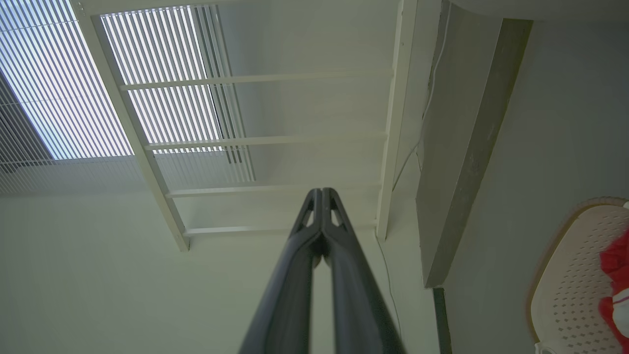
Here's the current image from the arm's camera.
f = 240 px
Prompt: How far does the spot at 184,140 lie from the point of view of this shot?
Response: About 85.2 cm.

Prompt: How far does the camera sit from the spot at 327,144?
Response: Roughly 101.9 cm.

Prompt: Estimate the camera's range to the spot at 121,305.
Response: 98.1 cm, roughly.

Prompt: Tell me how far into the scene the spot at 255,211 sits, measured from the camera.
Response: Roughly 108.5 cm from the viewpoint.

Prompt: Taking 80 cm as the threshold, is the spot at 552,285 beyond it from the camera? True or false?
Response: False

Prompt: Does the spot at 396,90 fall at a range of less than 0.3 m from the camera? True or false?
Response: False

